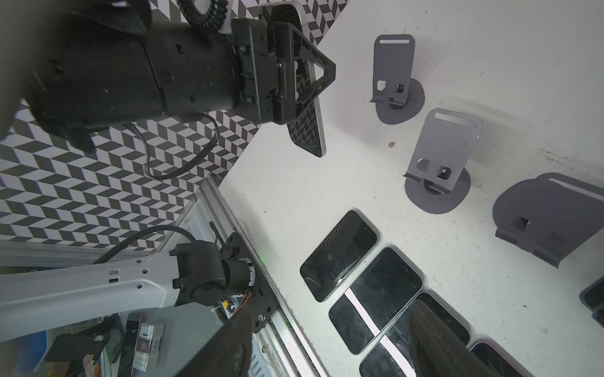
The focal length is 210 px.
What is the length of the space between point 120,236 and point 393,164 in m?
0.686

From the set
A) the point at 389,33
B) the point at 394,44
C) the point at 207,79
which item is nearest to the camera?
the point at 207,79

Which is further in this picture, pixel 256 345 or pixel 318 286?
pixel 256 345

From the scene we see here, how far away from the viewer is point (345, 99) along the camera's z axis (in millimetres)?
438

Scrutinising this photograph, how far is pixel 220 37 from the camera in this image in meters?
0.157

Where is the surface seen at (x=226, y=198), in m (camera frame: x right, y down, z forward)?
(-0.248, 0.001, 0.535)

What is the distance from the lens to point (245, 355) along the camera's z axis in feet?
0.276

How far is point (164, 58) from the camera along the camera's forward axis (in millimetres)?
137

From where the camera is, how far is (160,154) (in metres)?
0.494

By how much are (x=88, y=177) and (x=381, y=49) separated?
1.995ft

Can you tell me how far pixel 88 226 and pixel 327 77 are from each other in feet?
2.091

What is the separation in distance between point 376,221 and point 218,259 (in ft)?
0.890

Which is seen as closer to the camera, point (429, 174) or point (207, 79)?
point (207, 79)

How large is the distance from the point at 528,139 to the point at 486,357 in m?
0.265

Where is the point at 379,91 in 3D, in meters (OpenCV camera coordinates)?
(0.088, -0.159, 0.330)

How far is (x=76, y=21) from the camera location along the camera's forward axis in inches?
4.35

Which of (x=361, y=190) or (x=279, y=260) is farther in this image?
(x=279, y=260)

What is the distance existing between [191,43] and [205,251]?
0.948 ft

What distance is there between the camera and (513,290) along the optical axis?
0.247 metres

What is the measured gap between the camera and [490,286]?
257 millimetres

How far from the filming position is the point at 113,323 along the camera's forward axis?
2.000 ft

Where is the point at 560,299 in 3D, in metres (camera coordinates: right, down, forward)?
(0.258, 0.103, 0.227)

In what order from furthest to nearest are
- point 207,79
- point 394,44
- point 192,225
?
1. point 192,225
2. point 394,44
3. point 207,79
